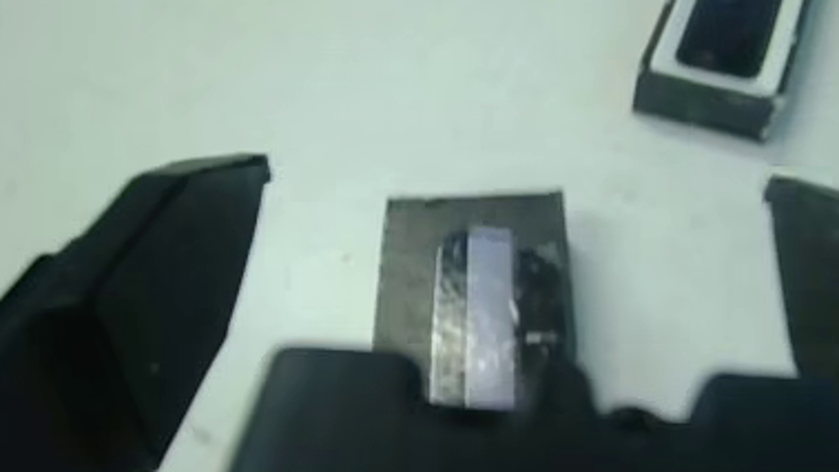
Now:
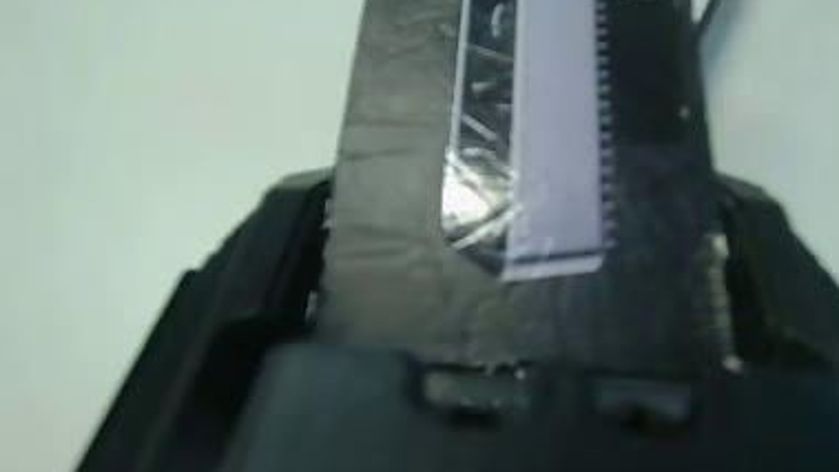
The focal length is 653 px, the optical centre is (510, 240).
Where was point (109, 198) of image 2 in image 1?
[332, 240]
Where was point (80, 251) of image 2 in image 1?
[322, 286]
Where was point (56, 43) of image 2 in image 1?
[255, 114]
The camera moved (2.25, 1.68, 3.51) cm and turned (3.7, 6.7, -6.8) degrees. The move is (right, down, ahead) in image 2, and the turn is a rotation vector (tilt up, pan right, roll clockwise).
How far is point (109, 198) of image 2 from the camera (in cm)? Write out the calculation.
Same point in image 1: (332, 240)
Lens distortion: small
Corrected for the turn = (332, 240) rotated by (-3.7, -6.7, 6.8) degrees = (246, 256)
Disparity in x = 246 − 109 = 137 px
Pixels from centre = 246 − 510 = -264 px
Depth = (focal length × move right − pixels from centre × move ahead) ÷ disparity = (653 × 2.25 − (-264) × 3.51) ÷ 137 = (1469.25 − (-926.64)) ÷ 137 = 2395.89 ÷ 137 = 17.5 cm
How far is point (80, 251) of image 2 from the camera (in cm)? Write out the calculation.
Same point in image 1: (322, 286)
Lens distortion: small
Corrected for the turn = (322, 286) rotated by (-3.7, -6.7, 6.8) degrees = (228, 303)
Disparity in x = 228 − 80 = 148 px
Pixels from centre = 228 − 510 = -282 px
Depth = (focal length × move right − pixels from centre × move ahead) ÷ disparity = (653 × 2.25 − (-282) × 3.51) ÷ 148 = (1469.25 − (-989.82)) ÷ 148 = 2459.07 ÷ 148 = 16.6 cm
